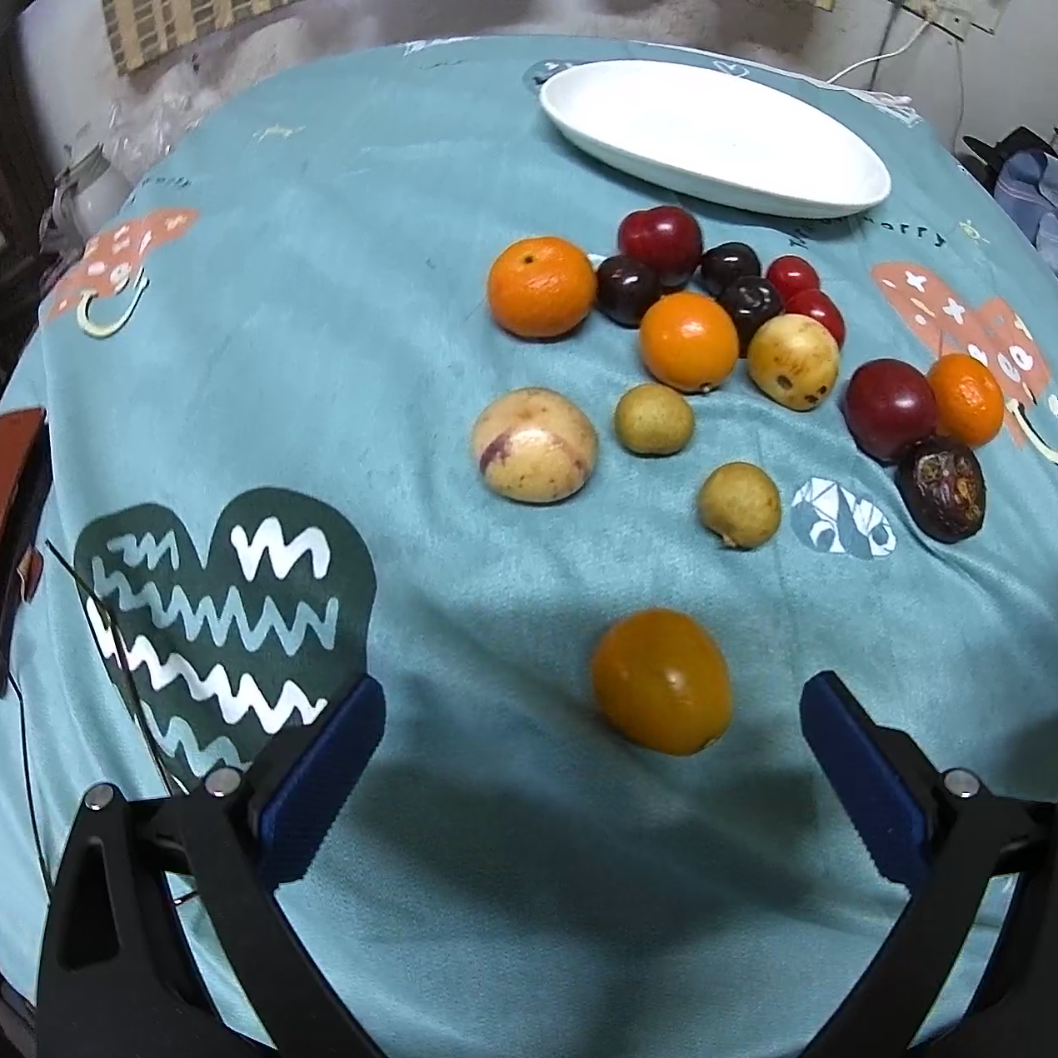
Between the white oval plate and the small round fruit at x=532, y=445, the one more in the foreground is the small round fruit.
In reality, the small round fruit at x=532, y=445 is 39 millimeters wide.
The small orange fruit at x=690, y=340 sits 175 millimeters from the camera.
